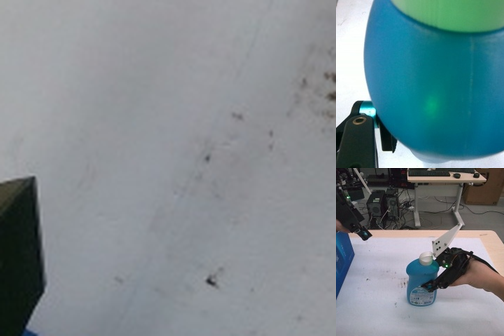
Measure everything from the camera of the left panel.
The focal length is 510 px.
### Tell me the distance from the viewpoint to the point at (x=135, y=137). In mm, please. A rough figure will do.
326

### What's the z-distance of the point at (x=285, y=102) from the camera in mm? A rough figure will do.
315

### What is the true 3D distance from the point at (x=62, y=196) to the point at (x=29, y=57) in mm? A rough figure will do.
95

### Can you tell how far the point at (x=29, y=57) is from the camera in mm? A rough figure will do.
342

### does the camera sit more than 700 mm from the point at (x=149, y=214)
True or false?
false

### At what distance from the camera does the point at (x=62, y=196) appear in mm? A rough figure will do.
328

